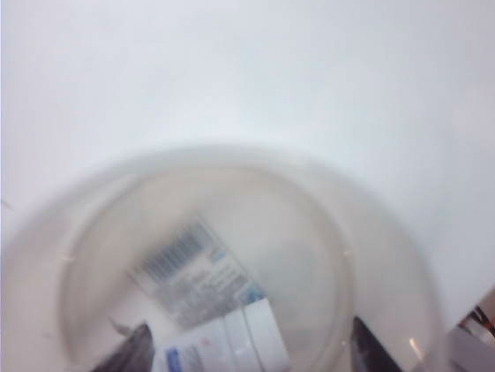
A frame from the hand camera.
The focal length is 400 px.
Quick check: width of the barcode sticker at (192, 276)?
The barcode sticker at (192, 276): about 40 millimetres.
